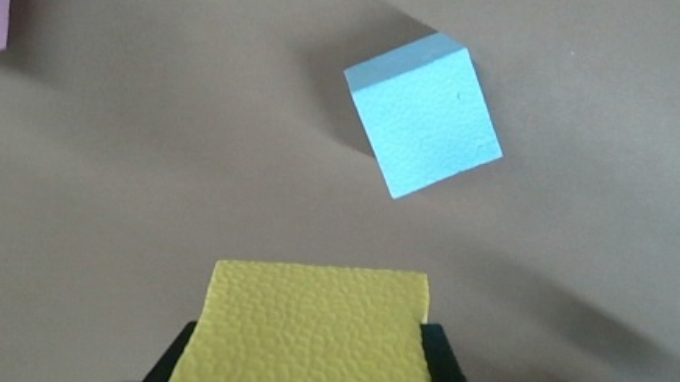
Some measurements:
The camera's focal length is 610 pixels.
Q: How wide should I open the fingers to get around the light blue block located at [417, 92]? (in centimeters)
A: About 5.9 cm, judging by the image.
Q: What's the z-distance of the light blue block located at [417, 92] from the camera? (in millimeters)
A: Depth: 291 mm.
